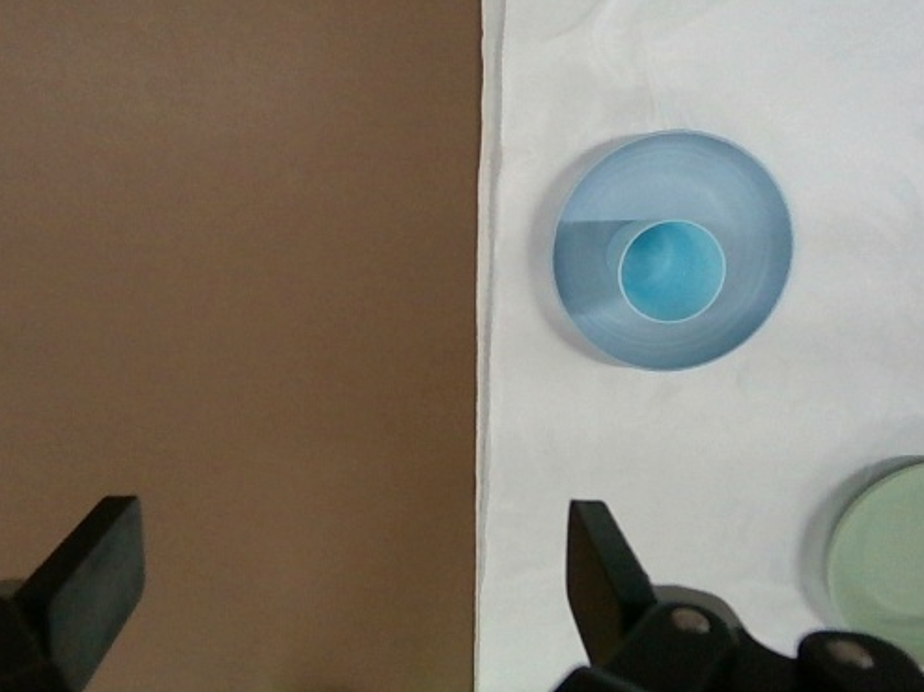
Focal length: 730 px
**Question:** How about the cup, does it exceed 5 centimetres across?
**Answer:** Yes

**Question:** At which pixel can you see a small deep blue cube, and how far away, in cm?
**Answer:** Not found

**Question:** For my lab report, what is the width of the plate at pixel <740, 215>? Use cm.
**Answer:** 20.2

